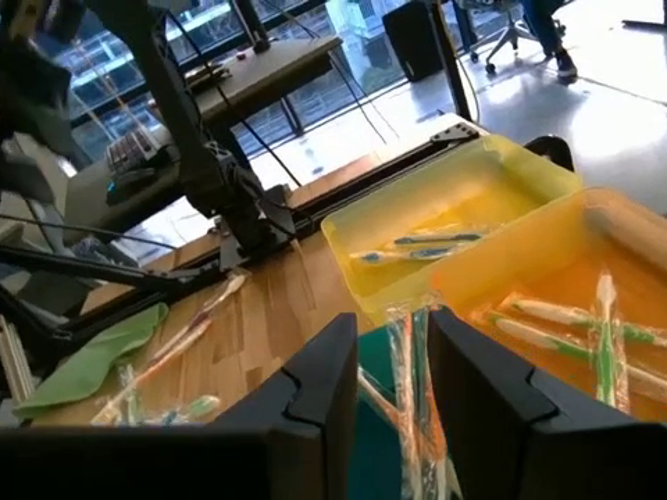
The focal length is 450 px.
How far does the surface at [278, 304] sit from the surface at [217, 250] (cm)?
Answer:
21.9 cm.
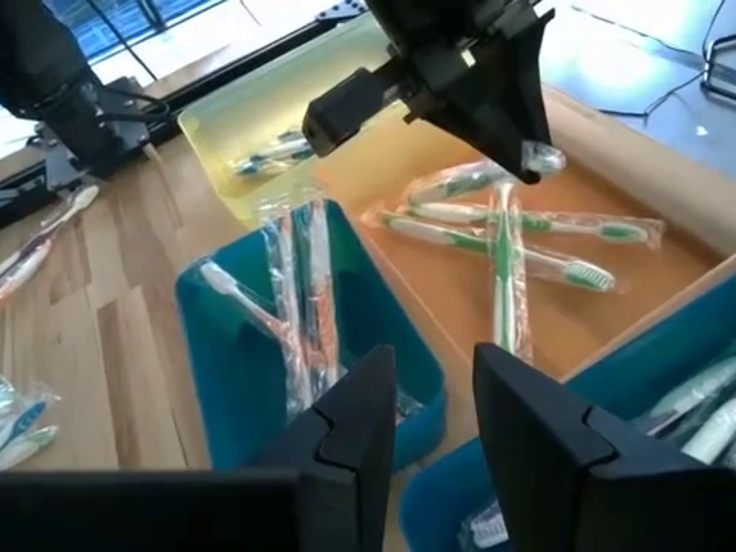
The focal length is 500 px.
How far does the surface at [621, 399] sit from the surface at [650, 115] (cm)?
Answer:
169.3 cm.
